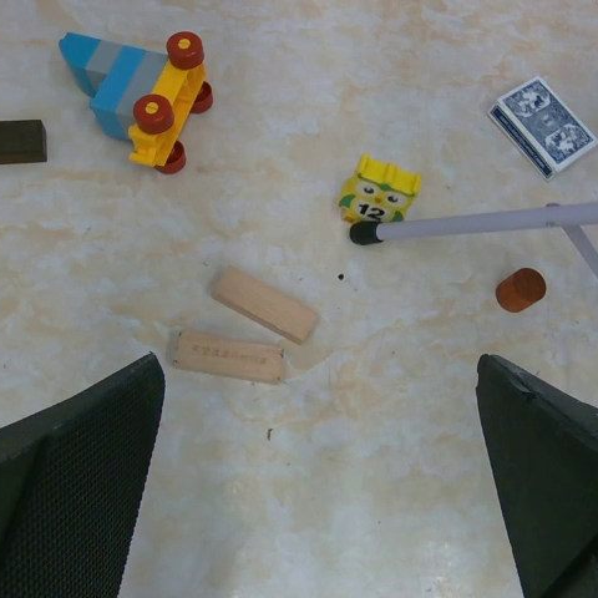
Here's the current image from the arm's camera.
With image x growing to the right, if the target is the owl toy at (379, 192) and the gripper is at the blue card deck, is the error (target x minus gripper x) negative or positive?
negative
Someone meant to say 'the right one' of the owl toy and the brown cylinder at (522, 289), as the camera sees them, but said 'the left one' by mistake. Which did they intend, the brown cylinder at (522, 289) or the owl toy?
the brown cylinder
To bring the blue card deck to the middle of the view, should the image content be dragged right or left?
left
